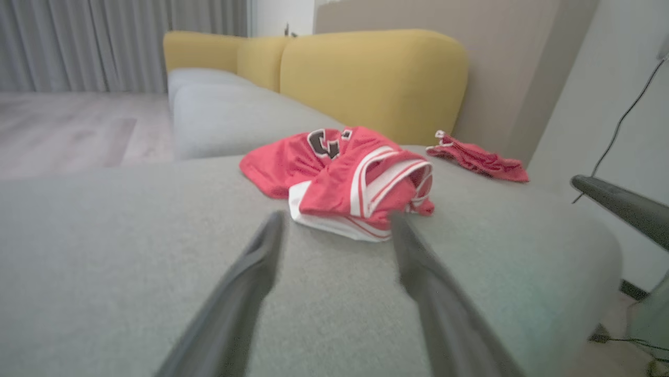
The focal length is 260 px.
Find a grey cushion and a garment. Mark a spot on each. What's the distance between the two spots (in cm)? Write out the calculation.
Grey cushion: at (124, 239), depth ≈ 22.8 cm
Garment: at (347, 177), depth ≈ 26.2 cm
Offset across the image ≈ 21.4 cm
Depth offset = 26.2 − 22.8 = 3.4 cm
Distance = √(offset across the image² + depth offset²) = √(21.4² + 3.4²) = 21.7 cm
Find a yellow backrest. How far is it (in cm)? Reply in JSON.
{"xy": [382, 79], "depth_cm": 84.6}
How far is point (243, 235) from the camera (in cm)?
25.3
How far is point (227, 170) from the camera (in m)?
0.38
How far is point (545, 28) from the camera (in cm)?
70.3
